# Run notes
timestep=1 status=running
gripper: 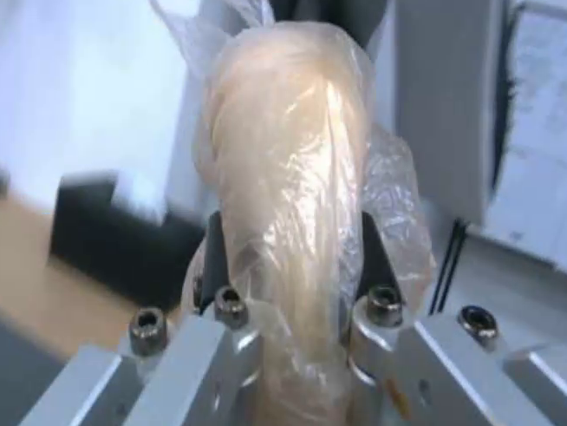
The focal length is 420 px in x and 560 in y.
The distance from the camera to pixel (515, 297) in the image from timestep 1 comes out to 2.77 m.
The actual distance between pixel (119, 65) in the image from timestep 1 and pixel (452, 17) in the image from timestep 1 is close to 1.17 m.
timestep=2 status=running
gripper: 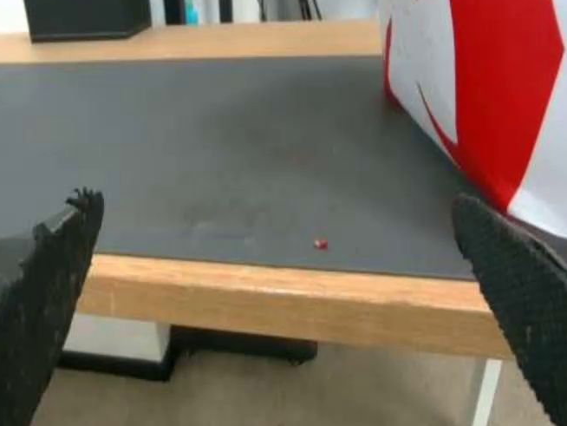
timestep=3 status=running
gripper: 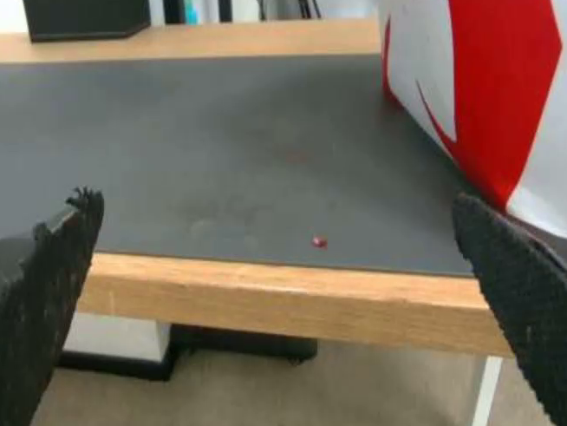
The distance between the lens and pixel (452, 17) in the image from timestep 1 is 1.46 m.
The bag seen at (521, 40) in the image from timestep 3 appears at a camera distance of 0.21 m.
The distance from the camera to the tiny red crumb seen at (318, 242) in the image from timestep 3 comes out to 0.27 m.
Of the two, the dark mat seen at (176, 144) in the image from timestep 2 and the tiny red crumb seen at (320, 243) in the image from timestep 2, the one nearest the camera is the tiny red crumb.
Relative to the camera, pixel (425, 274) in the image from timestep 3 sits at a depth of 0.25 m.
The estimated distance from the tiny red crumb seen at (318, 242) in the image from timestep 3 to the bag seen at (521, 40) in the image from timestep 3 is 0.13 m.
